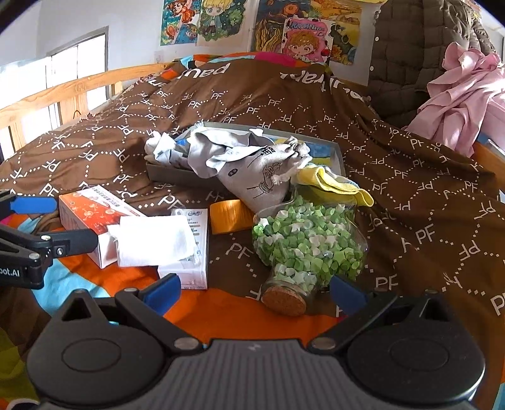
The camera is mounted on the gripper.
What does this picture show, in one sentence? It shows a black gripper with blue pads in front of a bed where a jar, small boxes and a bin of cloths sit on a patterned brown cover.
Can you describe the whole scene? A patterned brown bedspread covers a bed with a wooden frame, and on it are a bin of crumpled fabric, a clear jar of green and white pieces, and a couple of small boxes. Colorful pictures hang on the wall behind, with a dark quilted item and something pink at the right. A black gripper with blue pads reaches in from the bottom of the view.
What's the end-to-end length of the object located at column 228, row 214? Around 5.8 cm long.
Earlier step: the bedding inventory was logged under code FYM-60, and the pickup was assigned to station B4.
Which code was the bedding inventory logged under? FYM-60
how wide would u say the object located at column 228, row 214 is It's about 4.1 cm across.
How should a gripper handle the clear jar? Grip it gently but firmly around its sides and keep it steady so that it doesn't slip, break or spill.
